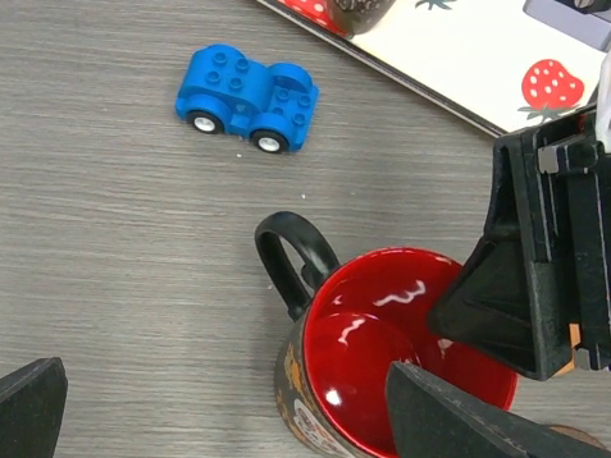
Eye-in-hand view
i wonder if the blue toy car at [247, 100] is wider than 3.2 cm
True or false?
True.
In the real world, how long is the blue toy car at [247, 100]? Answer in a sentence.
The length of the blue toy car at [247, 100] is about 9.2 cm.
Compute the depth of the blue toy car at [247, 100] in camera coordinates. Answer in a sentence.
The z-distance from the camera to the blue toy car at [247, 100] is 37.4 cm.
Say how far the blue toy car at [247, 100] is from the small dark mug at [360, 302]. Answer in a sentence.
The real-world distance between the blue toy car at [247, 100] and the small dark mug at [360, 302] is approximately 16.3 cm.
